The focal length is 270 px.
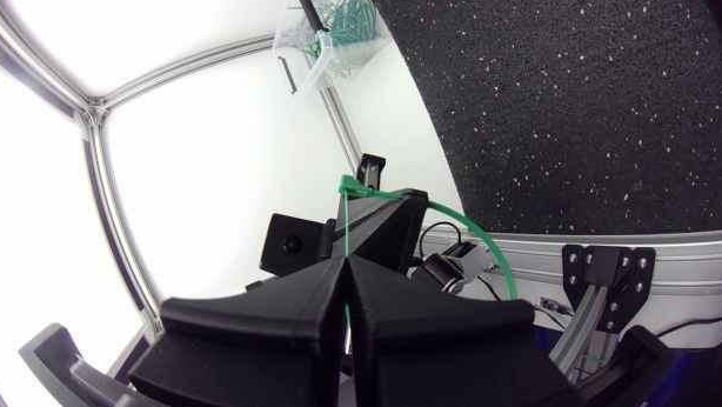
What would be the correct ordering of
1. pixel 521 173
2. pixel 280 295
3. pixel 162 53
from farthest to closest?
pixel 162 53 → pixel 521 173 → pixel 280 295

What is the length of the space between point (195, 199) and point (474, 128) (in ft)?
2.314

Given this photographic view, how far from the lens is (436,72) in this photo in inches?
16.39

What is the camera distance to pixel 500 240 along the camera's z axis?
1.400 feet

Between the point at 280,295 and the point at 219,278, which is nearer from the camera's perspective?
the point at 280,295

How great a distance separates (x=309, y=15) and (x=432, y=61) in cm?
22.8

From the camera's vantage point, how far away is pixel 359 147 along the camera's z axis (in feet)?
2.647

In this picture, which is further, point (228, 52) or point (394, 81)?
point (228, 52)

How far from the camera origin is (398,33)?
442 millimetres

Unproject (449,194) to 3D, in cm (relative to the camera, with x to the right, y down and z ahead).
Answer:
(19.0, -1.8, 55.0)

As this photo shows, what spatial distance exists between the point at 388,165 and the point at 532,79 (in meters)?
0.466

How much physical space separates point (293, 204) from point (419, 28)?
576 mm

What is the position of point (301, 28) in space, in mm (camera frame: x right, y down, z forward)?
(-148, -445, 565)

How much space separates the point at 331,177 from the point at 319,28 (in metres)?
0.495

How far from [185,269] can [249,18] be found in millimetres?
743

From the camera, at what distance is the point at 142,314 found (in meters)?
0.500

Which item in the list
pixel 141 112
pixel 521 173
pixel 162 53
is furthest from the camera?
pixel 141 112

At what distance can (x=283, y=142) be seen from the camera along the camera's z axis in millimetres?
757

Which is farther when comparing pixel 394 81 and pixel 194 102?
pixel 194 102

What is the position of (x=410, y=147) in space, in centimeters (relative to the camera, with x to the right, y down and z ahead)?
(11.5, -12.7, 59.7)

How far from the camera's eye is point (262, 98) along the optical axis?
2.383 ft

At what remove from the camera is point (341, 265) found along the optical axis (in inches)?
3.77

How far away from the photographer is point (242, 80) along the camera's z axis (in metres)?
0.697
